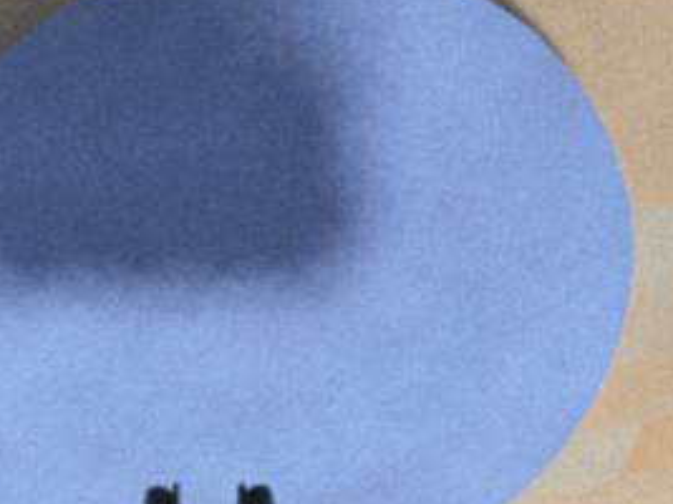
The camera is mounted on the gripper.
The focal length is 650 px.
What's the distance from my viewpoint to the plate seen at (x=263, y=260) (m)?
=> 0.193 m
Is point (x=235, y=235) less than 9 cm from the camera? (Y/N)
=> N
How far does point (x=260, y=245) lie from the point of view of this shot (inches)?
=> 7.5 in
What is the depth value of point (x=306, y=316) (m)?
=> 0.205 m
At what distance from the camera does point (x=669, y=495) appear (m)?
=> 0.313 m
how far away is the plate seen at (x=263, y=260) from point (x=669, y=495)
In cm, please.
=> 27.4 cm
